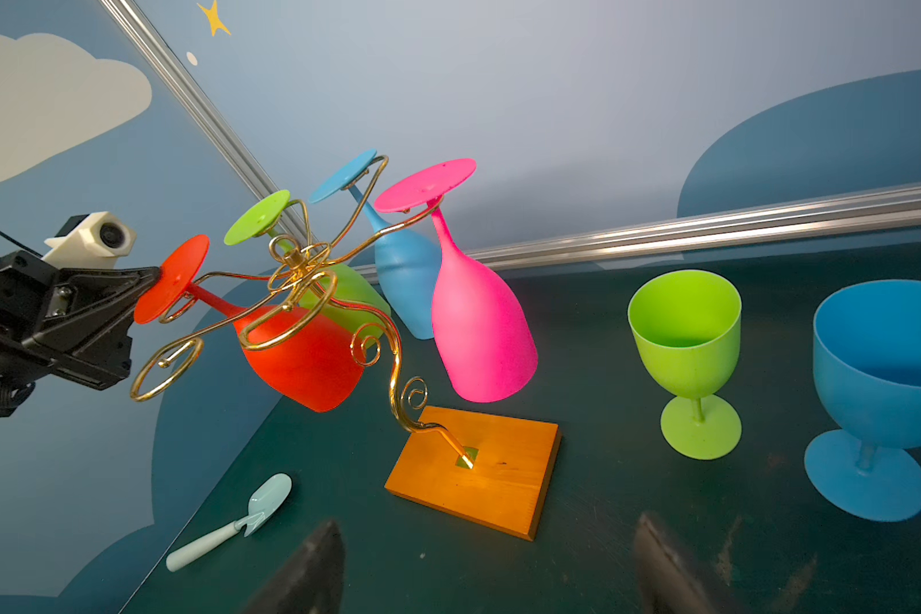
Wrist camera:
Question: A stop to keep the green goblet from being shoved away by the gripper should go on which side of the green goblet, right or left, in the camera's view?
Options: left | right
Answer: right

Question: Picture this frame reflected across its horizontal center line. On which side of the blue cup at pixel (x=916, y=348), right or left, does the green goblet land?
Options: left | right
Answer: left

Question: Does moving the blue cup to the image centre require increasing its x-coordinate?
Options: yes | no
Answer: no

